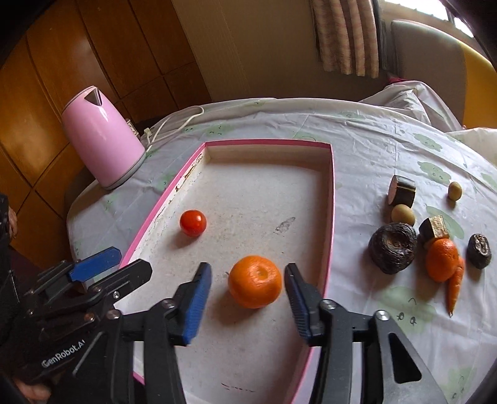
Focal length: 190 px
which one closer to camera, the orange at (255, 281) or the tabletop at (373, 149)?
the orange
please estimate depth for the dark round fruit at (393, 248)
12.3 centimeters
Tell me the distance from the camera to the tomato at (193, 223).
18.7 centimeters
How wide does the tomato at (193, 223) measure?
3.0 centimeters
Pick the nearer of the pink-rimmed tray at (330, 218) and the pink kettle at (102, 137).
the pink-rimmed tray
